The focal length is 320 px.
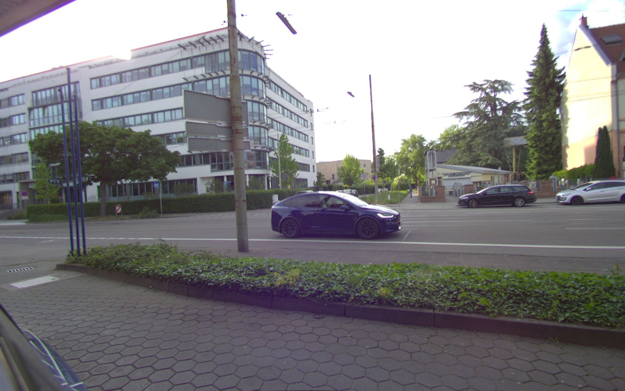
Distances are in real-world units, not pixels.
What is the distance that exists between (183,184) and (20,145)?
3459cm

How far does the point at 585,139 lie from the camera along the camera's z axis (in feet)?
104

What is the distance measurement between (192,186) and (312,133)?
127 feet

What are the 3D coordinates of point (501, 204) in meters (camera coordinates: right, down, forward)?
(13.43, 0.69, 22.49)

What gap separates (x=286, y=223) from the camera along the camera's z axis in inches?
478

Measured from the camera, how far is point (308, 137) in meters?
71.0

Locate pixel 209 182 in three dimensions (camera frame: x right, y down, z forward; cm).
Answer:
(-1297, -152, 4297)

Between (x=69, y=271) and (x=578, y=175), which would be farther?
(x=578, y=175)

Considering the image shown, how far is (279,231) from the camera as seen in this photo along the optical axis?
12306 mm

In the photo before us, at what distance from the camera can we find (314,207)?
41.7 ft

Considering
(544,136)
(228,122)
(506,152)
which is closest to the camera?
(228,122)

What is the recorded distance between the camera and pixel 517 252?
8.24m

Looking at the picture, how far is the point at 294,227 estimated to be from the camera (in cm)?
1215

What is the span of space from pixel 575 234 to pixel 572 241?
3.93 feet

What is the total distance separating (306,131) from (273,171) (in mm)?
29817

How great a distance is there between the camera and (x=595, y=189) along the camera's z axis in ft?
68.1

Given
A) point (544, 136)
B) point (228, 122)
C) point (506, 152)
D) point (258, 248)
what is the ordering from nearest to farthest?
point (228, 122) → point (258, 248) → point (544, 136) → point (506, 152)

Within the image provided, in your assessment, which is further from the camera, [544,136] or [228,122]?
[544,136]

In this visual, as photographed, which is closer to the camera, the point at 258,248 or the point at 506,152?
the point at 258,248

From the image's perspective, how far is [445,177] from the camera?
4285cm

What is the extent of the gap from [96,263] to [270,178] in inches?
1736

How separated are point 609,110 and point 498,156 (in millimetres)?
42960

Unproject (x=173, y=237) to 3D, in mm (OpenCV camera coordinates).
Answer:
(-6200, 1918, 15023)
